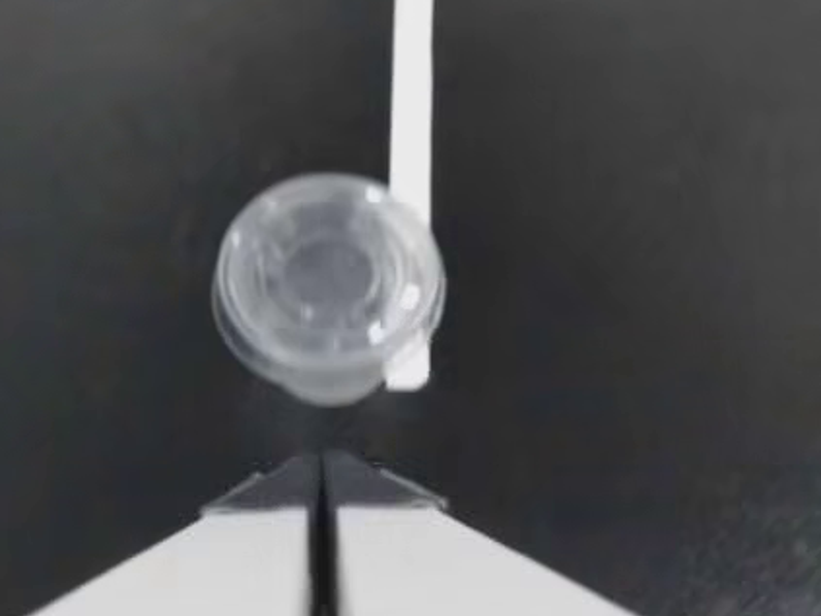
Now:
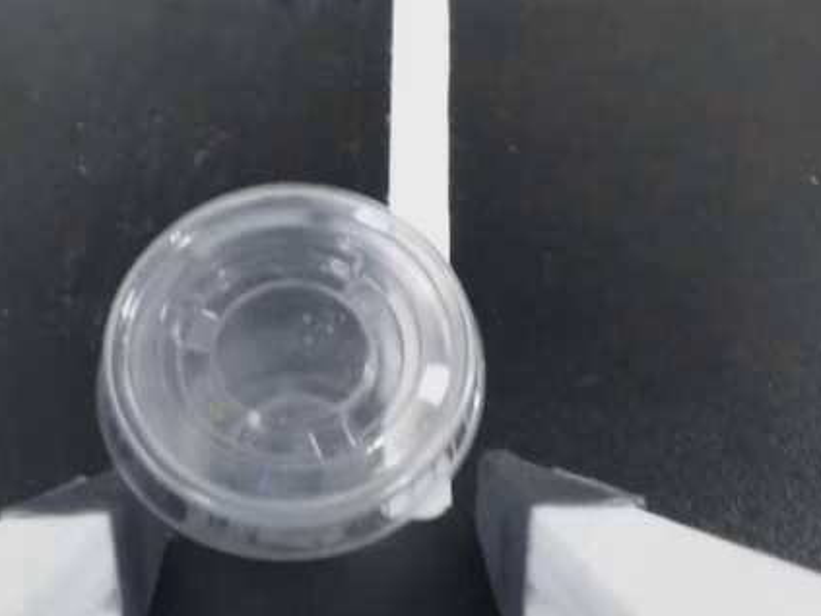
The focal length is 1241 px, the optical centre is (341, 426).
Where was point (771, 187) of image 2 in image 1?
[644, 176]
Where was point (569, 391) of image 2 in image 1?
[507, 304]
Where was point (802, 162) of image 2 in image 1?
[665, 159]
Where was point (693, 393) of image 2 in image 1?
[586, 306]
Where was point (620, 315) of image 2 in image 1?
[541, 257]
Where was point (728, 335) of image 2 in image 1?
[611, 270]
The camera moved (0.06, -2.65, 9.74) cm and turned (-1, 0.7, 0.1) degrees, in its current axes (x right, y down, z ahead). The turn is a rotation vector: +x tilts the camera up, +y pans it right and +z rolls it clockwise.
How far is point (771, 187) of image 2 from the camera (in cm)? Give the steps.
Match in image 1: (644, 176)
Lens distortion: small
Corrected for the turn = (644, 176) rotated by (1, -0.7, -0.1) degrees = (629, 154)
Disparity in x = 629 - 771 = -142 px
Pixels from centre = 629 - 341 = 288 px
Depth = (focal length × move right - pixels from centre × move ahead) / disparity = (1241 × 0.06 - 288 × 9.74) / (-142) = (74.46 - 2805.12) / (-142) = -2730.66 / (-142) = 19.2 cm
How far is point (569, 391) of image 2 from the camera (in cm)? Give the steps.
Match in image 1: (507, 304)
Lens distortion: small
Corrected for the turn = (507, 304) rotated by (1, -0.7, -0.1) degrees = (492, 282)
Disparity in y = 282 - 391 = -109 px
Pixels from centre = 282 - 426 = -144 px
Depth = (focal length × move down - pixels from centre × move ahead) / disparity = (1241 × (-2.65) - (-144) × 9.74) / (-109) = (-3288.65 - (-1402.56)) / (-109) = -1886.09 / (-109) = 17.3 cm
